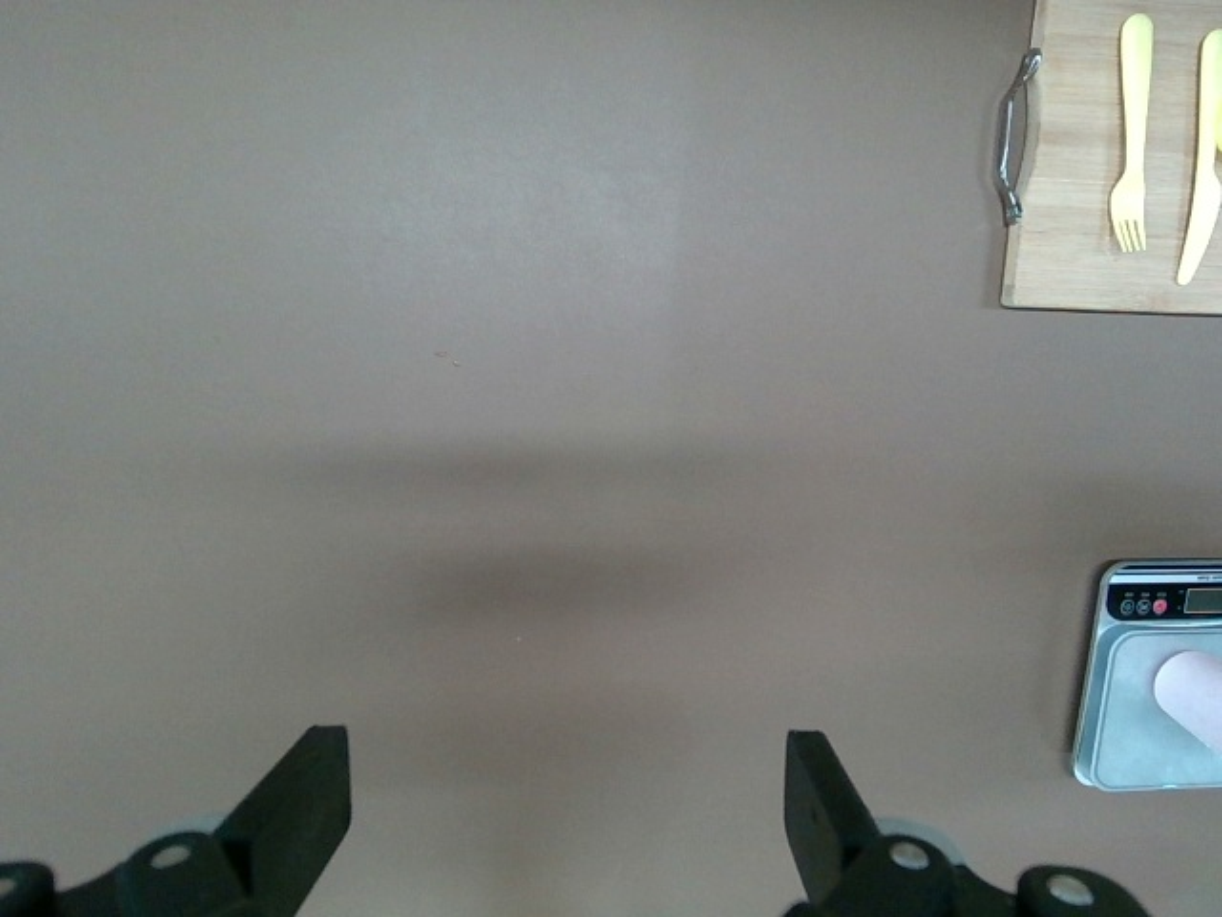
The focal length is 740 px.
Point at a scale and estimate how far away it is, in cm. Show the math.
Pixel: (1152, 686)
Edge pixels: (1147, 560), (1147, 789)
Size in the image = 789 − 560 = 229 px
Real size ≈ 19.8 cm
Depth = focal length × real size ÷ size in the image = 740 × 19.8 ÷ 229 = 64.0 cm
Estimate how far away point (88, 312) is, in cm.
49.6
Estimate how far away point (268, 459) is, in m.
0.53
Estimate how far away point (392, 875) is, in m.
0.60
